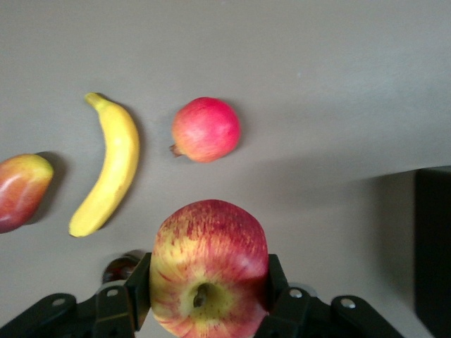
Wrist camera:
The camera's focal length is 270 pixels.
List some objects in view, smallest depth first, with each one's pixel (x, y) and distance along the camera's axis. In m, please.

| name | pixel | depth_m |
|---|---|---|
| yellow banana | [120, 134] | 0.329 |
| black box | [433, 186] | 0.335 |

